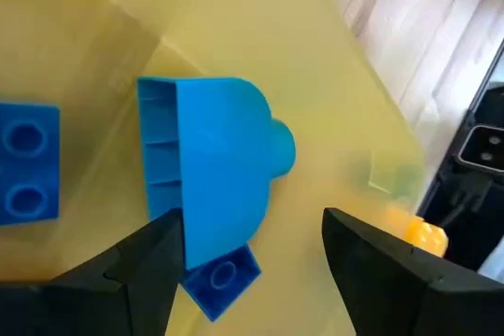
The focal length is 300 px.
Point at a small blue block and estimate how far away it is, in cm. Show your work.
Pixel: (216, 283)
Edge pixels: (195, 300), (252, 254)
Span in the image = sqrt((252 - 195)^2 + (300 - 254)^2) = 73 px
Real span: about 3.1 cm
Depth = focal length * real span / span in the image = 300 * 3.1 / 73 = 12.7 cm
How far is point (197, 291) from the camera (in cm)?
11.7
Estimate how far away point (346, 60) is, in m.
0.176
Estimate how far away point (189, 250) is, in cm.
9.7
